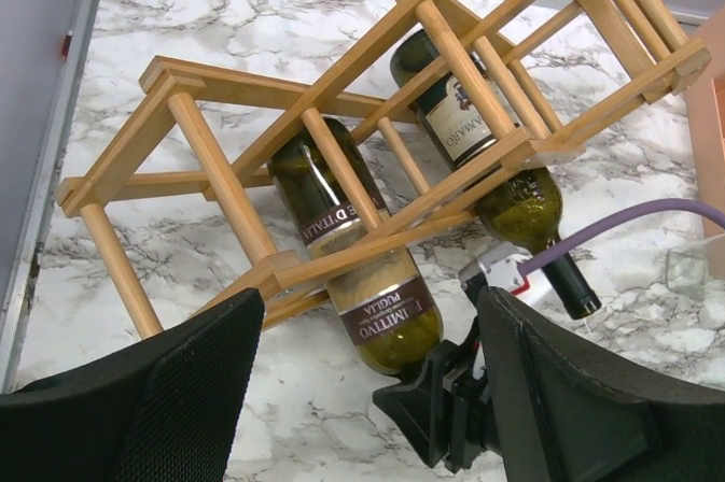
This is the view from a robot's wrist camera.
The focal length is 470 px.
Q1. What is the forward (approach-axis) distance from the jaw tips to the bottle at (519, 210)?
[A] 0.188 m
[B] 0.065 m
[C] 0.110 m
[D] 0.320 m
A1. A

Q2. Figure out whether the bottle at (519, 210) lies left or right of the hand.
[A] left
[B] right
A2. B

Q3. Estimate the straight-line distance from the gripper tips to the wine rack at (557, 136).
[A] 0.428 m
[B] 0.243 m
A3. B

